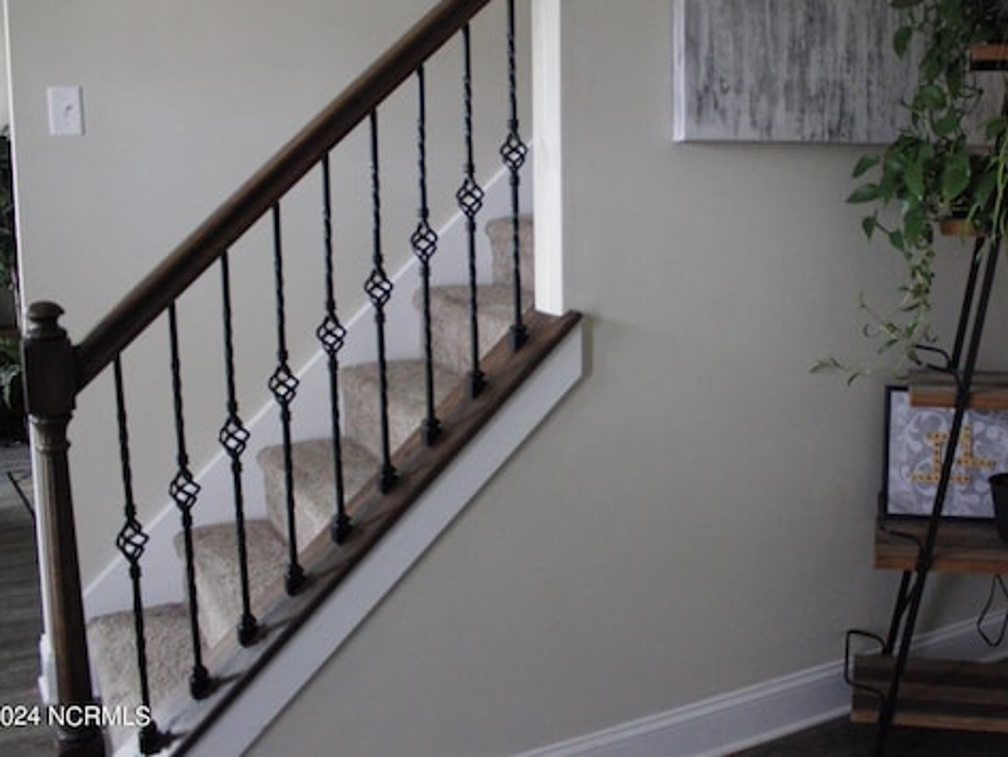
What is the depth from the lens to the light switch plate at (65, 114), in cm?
255.9
